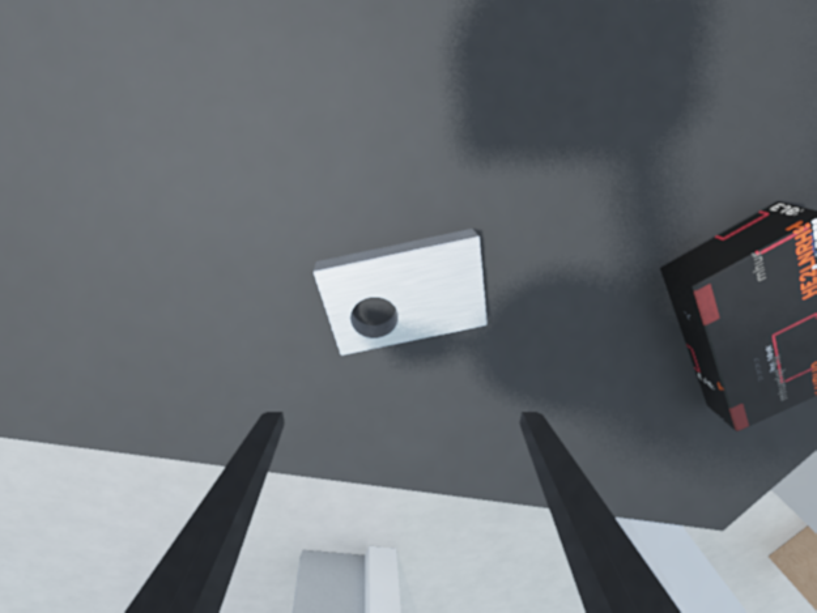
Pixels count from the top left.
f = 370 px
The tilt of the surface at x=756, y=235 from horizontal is 90°.
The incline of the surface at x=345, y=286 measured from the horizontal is 0°.
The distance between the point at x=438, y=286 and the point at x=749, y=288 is 15 centimetres.
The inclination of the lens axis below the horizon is 60°.
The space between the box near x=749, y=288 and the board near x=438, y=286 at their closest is 10 centimetres.
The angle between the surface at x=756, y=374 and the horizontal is 0°.
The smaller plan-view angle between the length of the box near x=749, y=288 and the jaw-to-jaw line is 56°.
